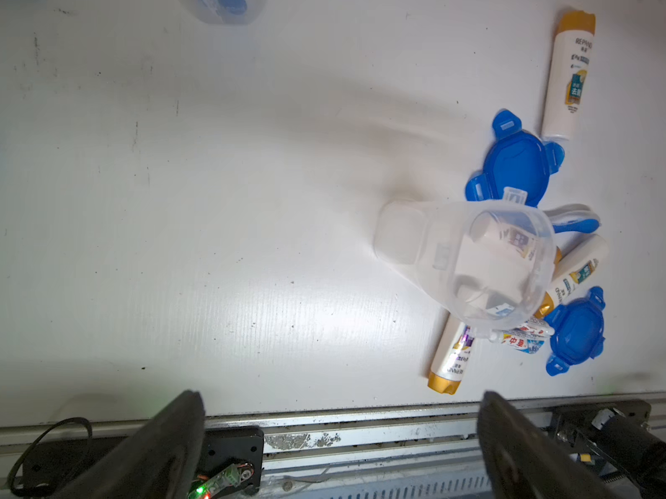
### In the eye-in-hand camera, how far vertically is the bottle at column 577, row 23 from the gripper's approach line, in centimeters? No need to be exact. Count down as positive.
-15

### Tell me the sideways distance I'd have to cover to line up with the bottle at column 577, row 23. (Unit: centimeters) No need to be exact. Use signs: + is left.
-25

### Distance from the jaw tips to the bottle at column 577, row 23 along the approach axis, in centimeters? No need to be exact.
29

